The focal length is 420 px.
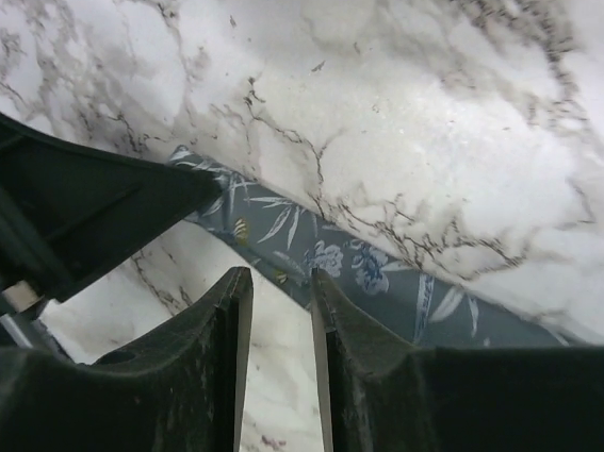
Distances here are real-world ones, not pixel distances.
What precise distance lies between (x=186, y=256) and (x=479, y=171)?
0.507 feet

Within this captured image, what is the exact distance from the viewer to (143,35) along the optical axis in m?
0.236

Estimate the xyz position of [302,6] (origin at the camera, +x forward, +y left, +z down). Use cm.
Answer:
(19.5, 0.0, -10.3)

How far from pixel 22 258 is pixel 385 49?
0.167m

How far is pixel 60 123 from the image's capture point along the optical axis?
27.0cm

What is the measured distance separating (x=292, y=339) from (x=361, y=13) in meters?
0.155

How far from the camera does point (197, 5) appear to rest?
22.0 cm

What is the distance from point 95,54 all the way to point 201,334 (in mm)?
236

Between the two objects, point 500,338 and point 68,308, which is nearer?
point 500,338

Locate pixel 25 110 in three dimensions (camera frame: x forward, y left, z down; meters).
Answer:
(0.284, 0.193, -0.081)

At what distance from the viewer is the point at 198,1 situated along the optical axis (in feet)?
0.719

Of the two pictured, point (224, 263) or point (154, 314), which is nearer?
point (224, 263)

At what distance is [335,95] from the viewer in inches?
7.51

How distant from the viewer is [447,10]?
169 millimetres

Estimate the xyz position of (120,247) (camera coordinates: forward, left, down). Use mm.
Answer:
(177, 78, 9)

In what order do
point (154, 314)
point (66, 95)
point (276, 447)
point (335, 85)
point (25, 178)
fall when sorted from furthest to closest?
point (66, 95)
point (154, 314)
point (276, 447)
point (335, 85)
point (25, 178)

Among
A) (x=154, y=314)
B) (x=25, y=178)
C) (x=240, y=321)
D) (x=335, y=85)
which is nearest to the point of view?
(x=240, y=321)

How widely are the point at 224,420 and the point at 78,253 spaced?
0.363ft

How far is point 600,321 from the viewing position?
6.03 inches

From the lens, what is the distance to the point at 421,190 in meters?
0.177

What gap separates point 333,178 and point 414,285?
6.0 cm

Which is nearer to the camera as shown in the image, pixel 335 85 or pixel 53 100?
pixel 335 85

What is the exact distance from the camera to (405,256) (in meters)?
0.181
